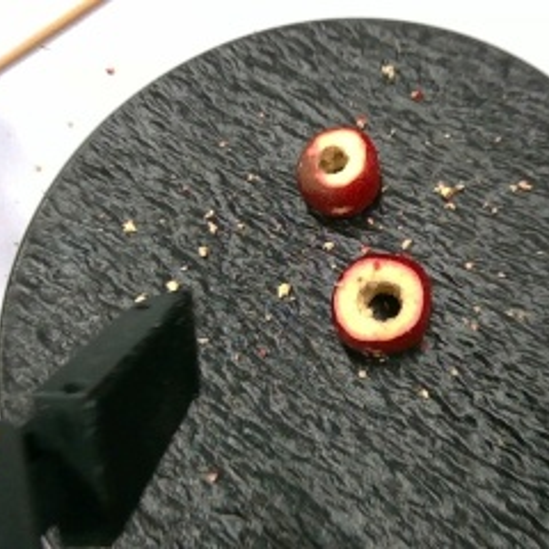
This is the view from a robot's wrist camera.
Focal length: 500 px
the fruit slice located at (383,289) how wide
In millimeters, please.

About 28 millimetres

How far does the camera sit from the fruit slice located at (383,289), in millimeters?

About 146 millimetres

